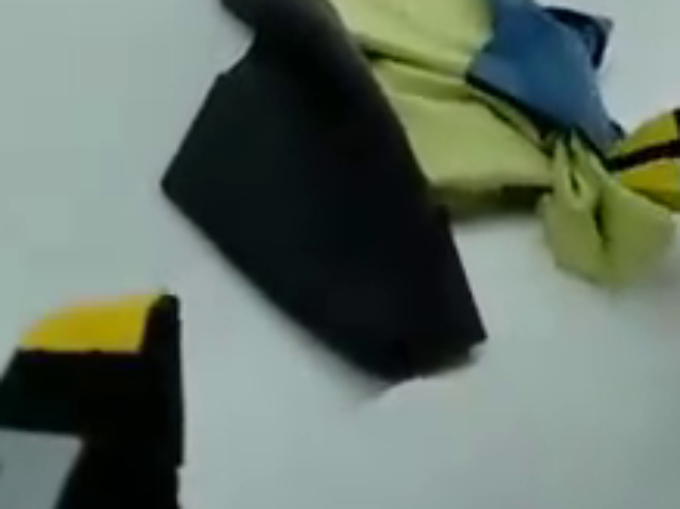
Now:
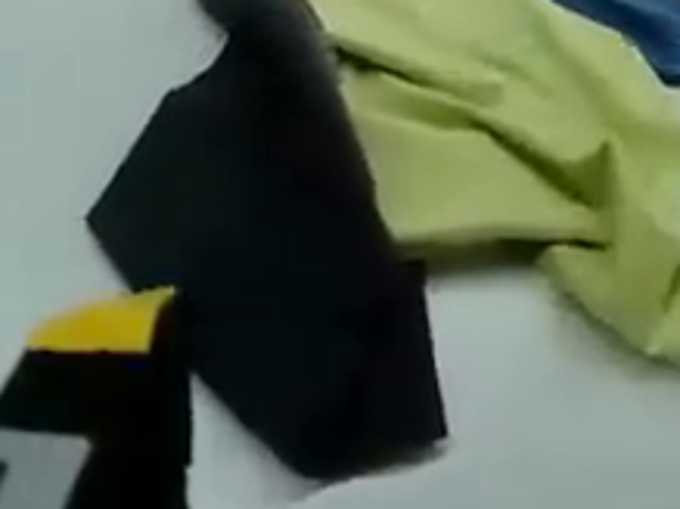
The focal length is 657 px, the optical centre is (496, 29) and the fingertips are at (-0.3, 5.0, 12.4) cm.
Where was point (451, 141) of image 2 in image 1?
[452, 111]
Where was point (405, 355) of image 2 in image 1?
[444, 281]
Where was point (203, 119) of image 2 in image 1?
[252, 97]
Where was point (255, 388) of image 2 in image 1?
[324, 311]
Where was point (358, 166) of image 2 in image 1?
[396, 132]
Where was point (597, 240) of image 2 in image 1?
[584, 188]
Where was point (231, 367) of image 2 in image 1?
[302, 296]
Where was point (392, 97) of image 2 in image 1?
[398, 78]
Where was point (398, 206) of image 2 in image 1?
[426, 160]
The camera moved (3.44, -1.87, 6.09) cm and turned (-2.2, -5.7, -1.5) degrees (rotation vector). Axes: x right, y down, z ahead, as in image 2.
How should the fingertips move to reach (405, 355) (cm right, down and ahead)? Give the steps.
In image 1: (444, 281)
Lens distortion: too large to triangulate
Depth ≈ 20.8 cm
Right of the camera ≈ -3.2 cm
Down from the camera ≈ 11.4 cm
Offset = (right, down, depth) - fingertips = (-3.2, 11.4, 20.8) - (-0.3, 5.0, 12.4) = (-2.9, 6.4, 8.4) cm
Would closing now pinch that exact spot? no
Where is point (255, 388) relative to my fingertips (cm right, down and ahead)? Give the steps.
In image 1: (324, 311)
Lens distortion: too large to triangulate
Depth ≈ 18.0 cm
Right of the camera ≈ -7.8 cm
Down from the camera ≈ 11.7 cm
Offset = (right, down, depth) - fingertips = (-7.8, 11.7, 18.0) - (-0.3, 5.0, 12.4) = (-7.5, 6.7, 5.6) cm
Would closing now pinch that exact spot? no
